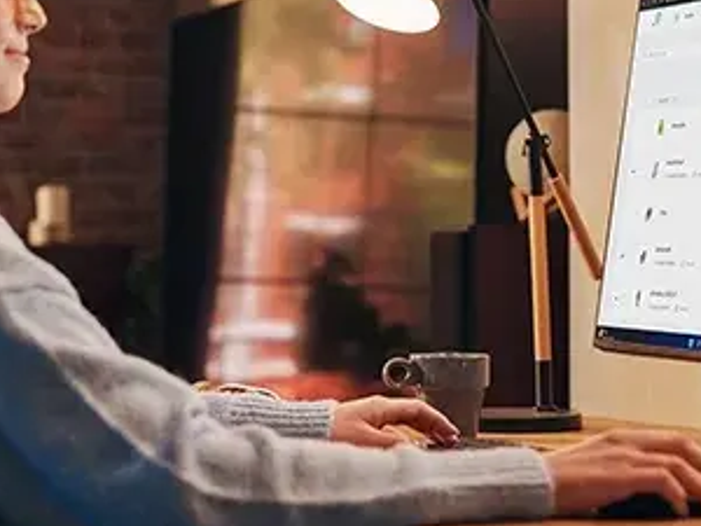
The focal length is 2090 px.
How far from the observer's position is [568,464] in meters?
1.49

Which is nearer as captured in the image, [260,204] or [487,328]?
[487,328]

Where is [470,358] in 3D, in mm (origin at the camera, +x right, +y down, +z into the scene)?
(114, 91, 1982)

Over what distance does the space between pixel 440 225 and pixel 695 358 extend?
4.44 feet

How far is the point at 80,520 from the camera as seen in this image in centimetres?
140

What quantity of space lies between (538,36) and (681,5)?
4.27 ft

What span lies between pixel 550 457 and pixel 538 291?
865mm

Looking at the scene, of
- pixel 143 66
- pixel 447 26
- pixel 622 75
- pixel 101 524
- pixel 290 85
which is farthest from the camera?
pixel 143 66

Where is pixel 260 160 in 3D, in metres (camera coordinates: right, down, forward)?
(-0.18, -0.21, 4.27)

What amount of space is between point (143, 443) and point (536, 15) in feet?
7.00

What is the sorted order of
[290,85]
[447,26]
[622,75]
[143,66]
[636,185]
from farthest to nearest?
[143,66]
[290,85]
[447,26]
[622,75]
[636,185]

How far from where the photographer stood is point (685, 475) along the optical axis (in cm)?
150

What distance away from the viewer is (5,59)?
1.68 m

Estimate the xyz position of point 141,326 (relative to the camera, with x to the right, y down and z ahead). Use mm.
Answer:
(-544, 164, 5425)

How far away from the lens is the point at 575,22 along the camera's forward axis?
8.99 ft

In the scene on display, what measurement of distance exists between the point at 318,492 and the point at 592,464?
0.70 ft

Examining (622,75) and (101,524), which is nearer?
(101,524)

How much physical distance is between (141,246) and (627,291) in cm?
365

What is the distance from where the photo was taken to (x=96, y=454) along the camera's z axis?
1.37 metres

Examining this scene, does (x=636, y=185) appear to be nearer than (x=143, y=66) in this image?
Yes

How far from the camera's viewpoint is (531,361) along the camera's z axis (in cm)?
301

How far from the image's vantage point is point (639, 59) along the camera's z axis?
214 cm

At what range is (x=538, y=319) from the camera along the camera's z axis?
7.74 feet
